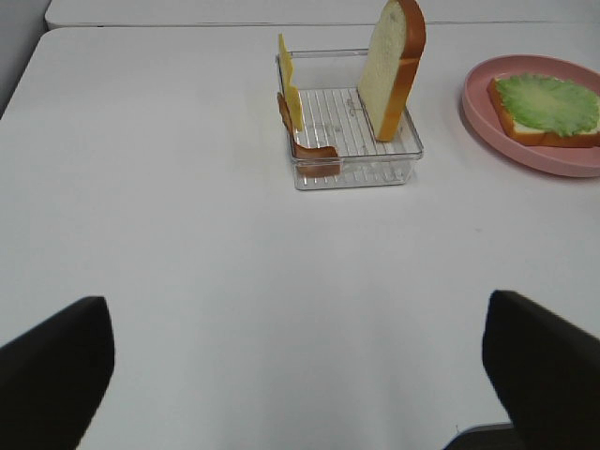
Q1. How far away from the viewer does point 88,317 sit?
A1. The camera is 10.6 cm from point 88,317.

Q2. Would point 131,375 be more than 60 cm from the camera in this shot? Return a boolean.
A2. false

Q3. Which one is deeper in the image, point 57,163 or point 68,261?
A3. I'd go with point 57,163.

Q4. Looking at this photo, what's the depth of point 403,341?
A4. The camera is 37.7 cm from point 403,341.

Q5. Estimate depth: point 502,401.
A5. 11.3 cm from the camera.

